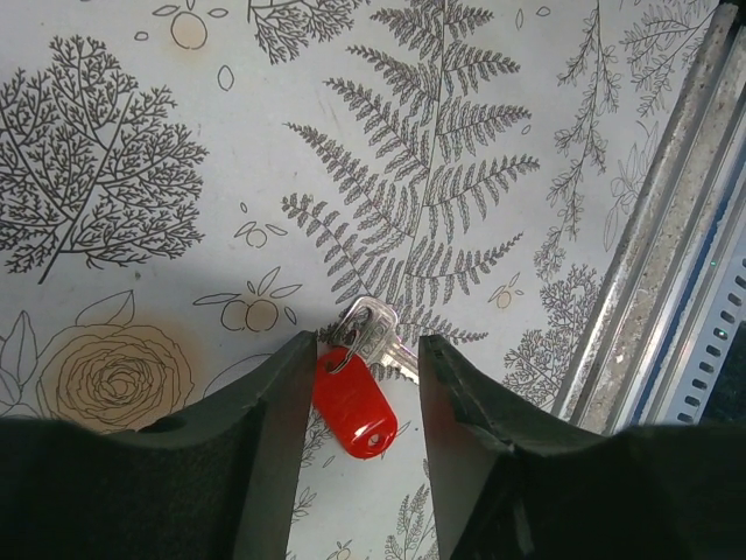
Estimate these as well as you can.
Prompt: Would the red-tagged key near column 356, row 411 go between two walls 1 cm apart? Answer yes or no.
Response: No

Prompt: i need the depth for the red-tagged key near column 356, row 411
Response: 6.3 in

